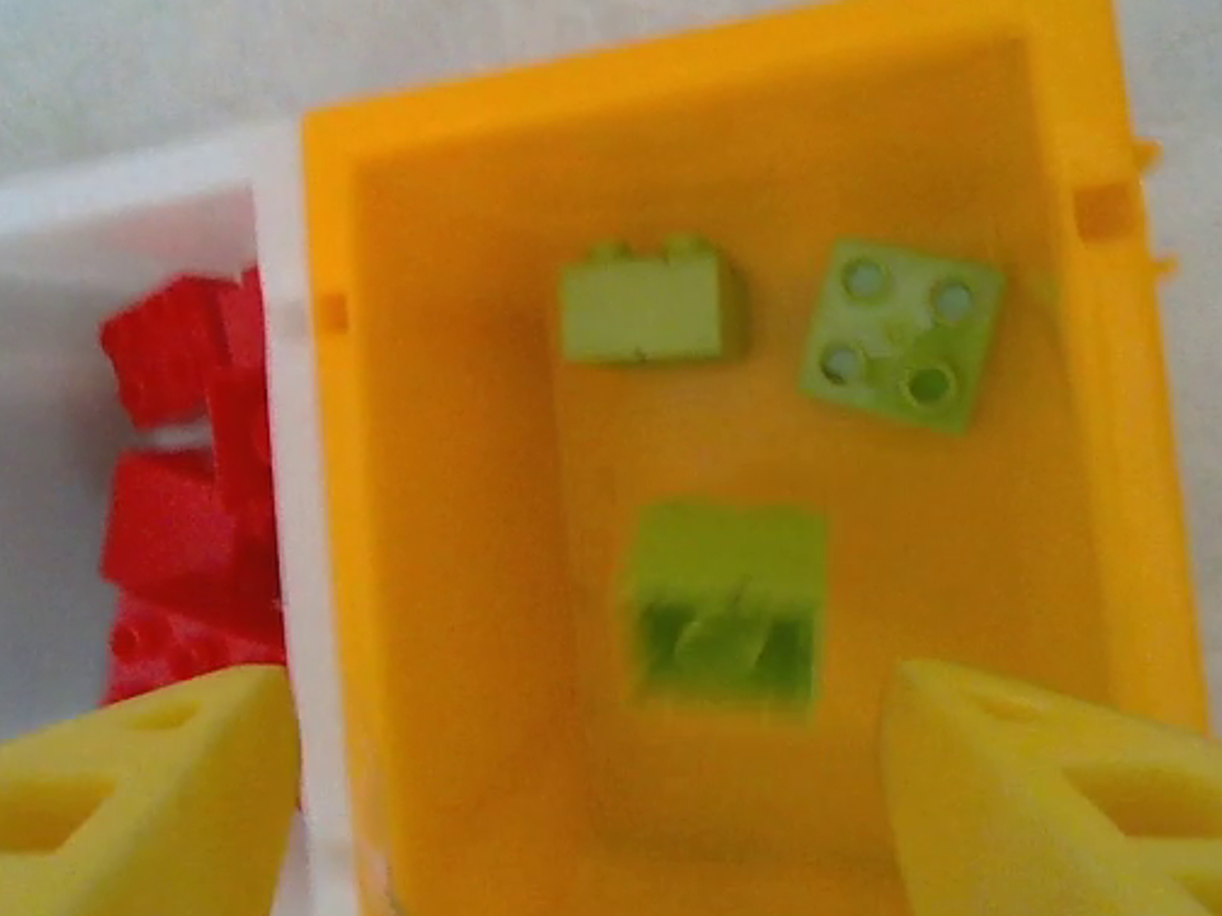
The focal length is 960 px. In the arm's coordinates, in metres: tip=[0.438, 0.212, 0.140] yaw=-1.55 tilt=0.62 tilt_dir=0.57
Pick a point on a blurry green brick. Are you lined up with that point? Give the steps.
Blurry green brick: pixel (725, 606)
Where the gripper would land if lowered vertically: (754, 565)
Offset right in the picture ≈ -0.004 m
Offset up in the picture ≈ -0.007 m
Picture right, in the arm's axes = (cos(yaw), sin(yaw)) = (cos(-1.55), sin(-1.55)) = (0.021, -1.000)
Picture up, in the arm's axes = (-sin(yaw), cos(yaw)) = (1.000, 0.021)
Move = offset right * picture right + offset up * picture up = -0.004 * (0.021, -1.000) + (-0.007) * (1.000, 0.021) = (-0.007, 0.004) m
Target = tip + move = (0.438, 0.212) + (-0.007, 0.004) = (0.431, 0.216) m
Distance to move = sqrt((-0.007)^2 + 0.004^2) = 0.008 m
Lined up (within 0.02 m)? 0.008 < 0.02, so yes
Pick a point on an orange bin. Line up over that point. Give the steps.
Orange bin: pixel (1152, 450)
Where the gripper would land if lowered vertically: (754, 565)
Offset right in the picture ≈ 0.057 m
Offset up in the picture ≈ 0.023 m
Picture right, in the arm's axes = (cos(yaw), sin(yaw)) = (cos(-1.55), sin(-1.55)) = (0.021, -1.000)
Picture up, in the arm's axes = (-sin(yaw), cos(yaw)) = (1.000, 0.021)
Move = offset right * picture right + offset up * picture up = 0.057 * (0.021, -1.000) + 0.023 * (1.000, 0.021) = (0.024, -0.057) m
Target = tip + move = (0.438, 0.212) + (0.024, -0.057) = (0.462, 0.155) m
Distance to move = sqrt(0.024^2 + (-0.057)^2) = 0.062 m
Lined up before the move (within 0.02 m)? 0.062 >= 0.02, so no
